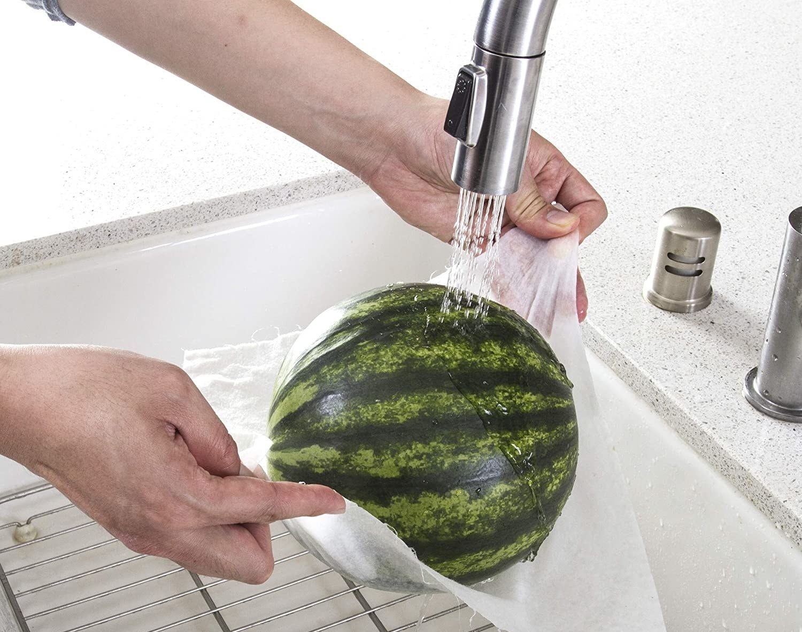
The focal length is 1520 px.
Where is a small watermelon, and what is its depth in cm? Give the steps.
Location: (431, 426)
Opposite edges: (294, 344), (564, 503)
Apparent span = sqrt((564 - 294)**2 + (503 - 344)**2) = 313 px
Actual span ~ 17.2 cm
Distance = focal length * actual span / apparent span = 1520 * 17.2 / 313 = 83.5 cm
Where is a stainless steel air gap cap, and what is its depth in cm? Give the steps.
Location: (683, 260)
Opposite edges: (673, 311), (694, 208)
Apparent span = sqrt((694 - 673)**2 + (311 - 208)**2) = 105 px
Actual span ~ 7.2 cm
Distance = focal length * actual span / apparent span = 1520 * 7.2 / 105 = 104.2 cm
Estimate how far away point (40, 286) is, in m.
1.163
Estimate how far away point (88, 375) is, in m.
0.801
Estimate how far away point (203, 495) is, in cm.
79.2
